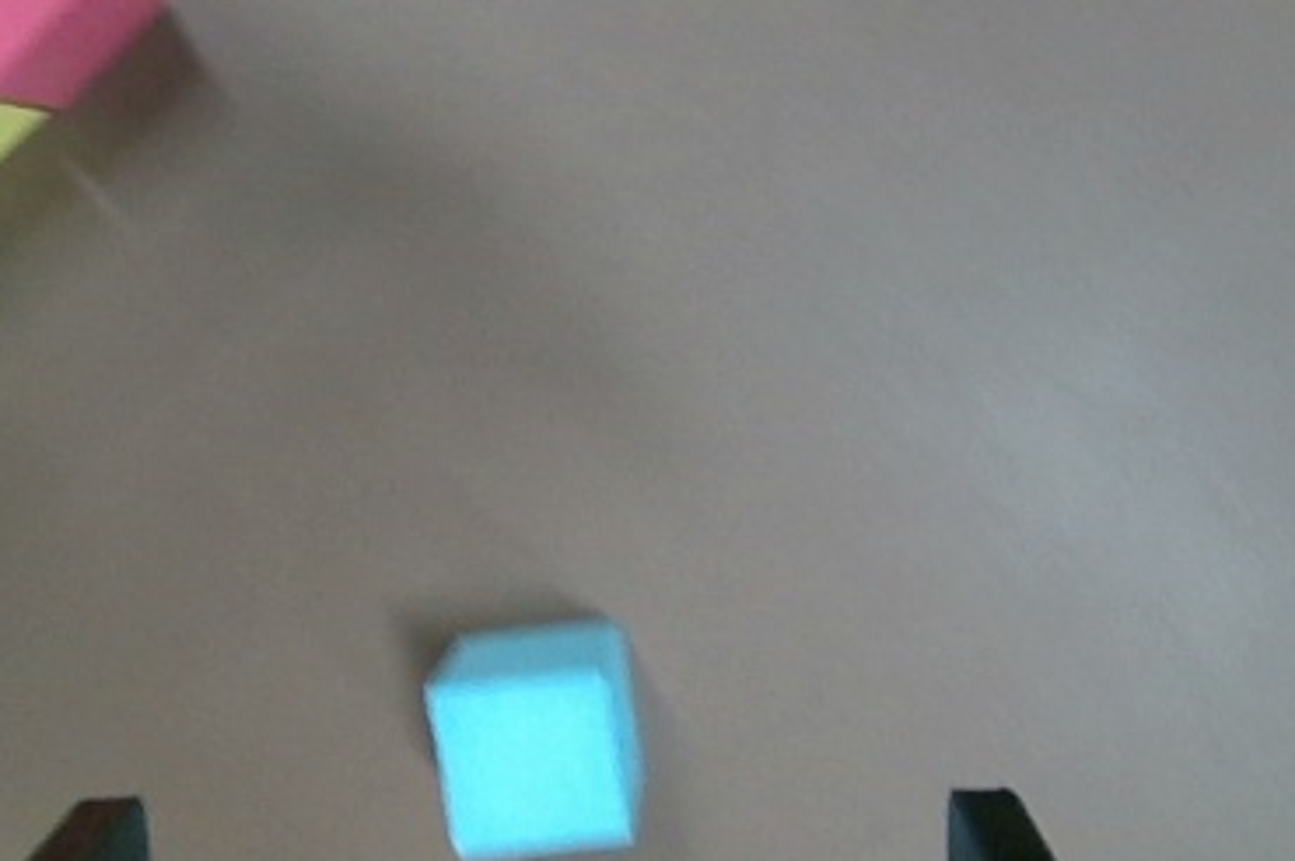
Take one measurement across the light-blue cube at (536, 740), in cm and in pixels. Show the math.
Actual size ≈ 6.9 cm
Opposite edges: (437, 752), (638, 728)
Apparent size = √((638 − 437)² + (752 − 728)²) = 202 px
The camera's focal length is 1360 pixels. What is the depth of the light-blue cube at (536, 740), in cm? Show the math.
Depth = focal length × actual size ÷ apparent size = 1360 × 6.9 ÷ 202 = 46.5 cm
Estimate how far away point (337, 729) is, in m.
0.52
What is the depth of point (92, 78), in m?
0.51
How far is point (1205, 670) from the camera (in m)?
0.50
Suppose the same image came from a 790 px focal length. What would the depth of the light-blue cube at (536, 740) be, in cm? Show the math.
Depth = focal length × actual size ÷ apparent size = 790 × 6.9 ÷ 202 = 27.0 cm
